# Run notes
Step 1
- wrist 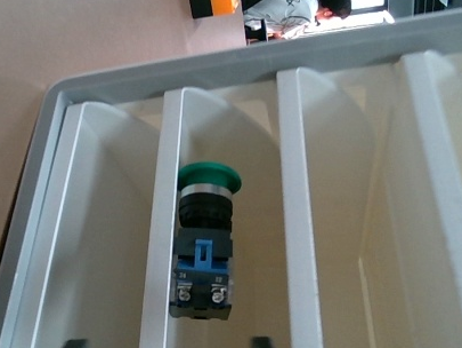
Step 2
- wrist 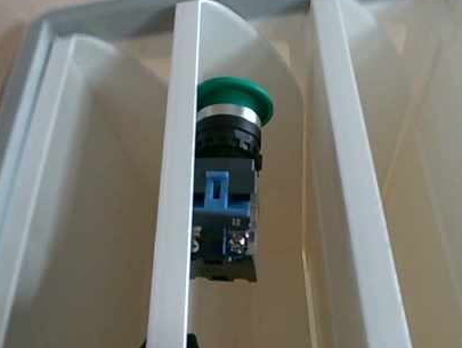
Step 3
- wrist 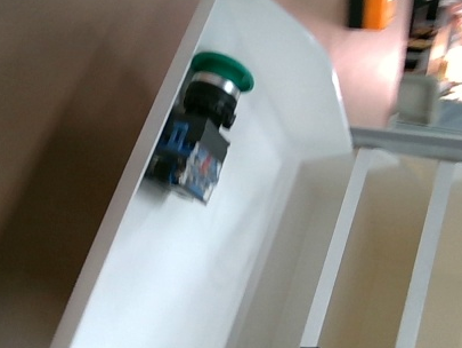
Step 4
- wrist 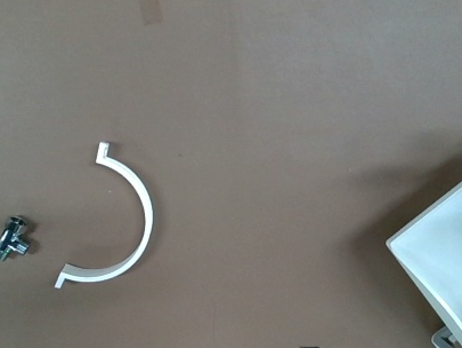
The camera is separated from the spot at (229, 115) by 0.55 m.
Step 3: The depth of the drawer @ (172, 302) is 0.29 m.
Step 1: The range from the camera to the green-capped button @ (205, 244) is 0.21 m.
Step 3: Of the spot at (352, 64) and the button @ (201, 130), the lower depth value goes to the button @ (201, 130).
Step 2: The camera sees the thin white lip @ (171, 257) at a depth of 0.14 m.
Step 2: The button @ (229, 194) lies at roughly 0.16 m from the camera.
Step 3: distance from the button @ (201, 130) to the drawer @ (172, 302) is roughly 0.12 m
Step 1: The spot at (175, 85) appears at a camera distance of 0.27 m.
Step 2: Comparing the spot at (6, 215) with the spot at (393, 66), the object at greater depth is the spot at (393, 66).
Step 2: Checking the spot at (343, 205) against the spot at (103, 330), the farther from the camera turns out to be the spot at (103, 330).
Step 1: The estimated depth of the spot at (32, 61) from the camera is 0.26 m.
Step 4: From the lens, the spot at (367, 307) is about 0.60 m away.
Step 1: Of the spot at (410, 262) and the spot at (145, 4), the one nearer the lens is the spot at (410, 262).
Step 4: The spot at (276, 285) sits 0.59 m from the camera.
